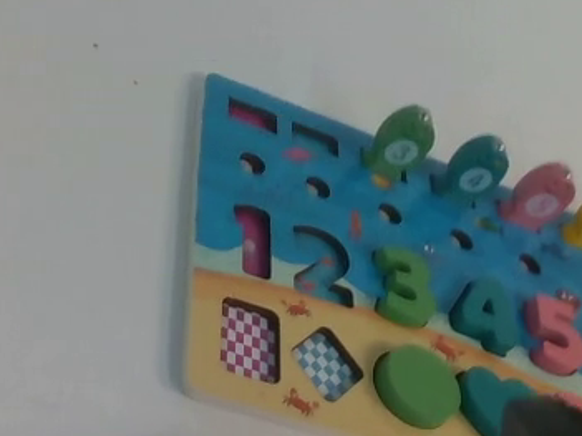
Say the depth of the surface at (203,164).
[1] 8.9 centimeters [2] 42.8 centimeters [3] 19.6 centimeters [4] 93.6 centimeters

2

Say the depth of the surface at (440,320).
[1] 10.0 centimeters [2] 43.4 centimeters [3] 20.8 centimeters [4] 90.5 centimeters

2

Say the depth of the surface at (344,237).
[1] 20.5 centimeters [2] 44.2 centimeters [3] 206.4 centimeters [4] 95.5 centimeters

2

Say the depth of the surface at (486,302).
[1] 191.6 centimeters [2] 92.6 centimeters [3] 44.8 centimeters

3

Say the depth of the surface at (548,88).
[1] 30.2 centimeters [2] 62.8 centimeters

2

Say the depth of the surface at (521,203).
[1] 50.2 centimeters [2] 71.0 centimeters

1

